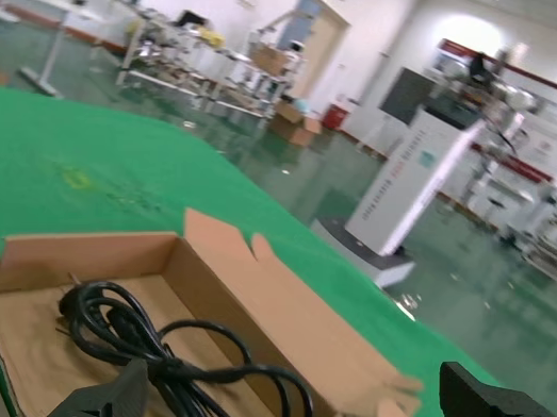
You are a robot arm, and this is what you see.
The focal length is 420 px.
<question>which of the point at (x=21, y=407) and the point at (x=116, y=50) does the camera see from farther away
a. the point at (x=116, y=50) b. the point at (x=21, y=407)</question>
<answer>a</answer>
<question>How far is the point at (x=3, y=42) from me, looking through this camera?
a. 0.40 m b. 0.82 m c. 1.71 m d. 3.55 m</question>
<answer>d</answer>
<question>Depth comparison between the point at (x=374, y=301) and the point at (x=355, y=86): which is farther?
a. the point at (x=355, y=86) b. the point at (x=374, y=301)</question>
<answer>a</answer>
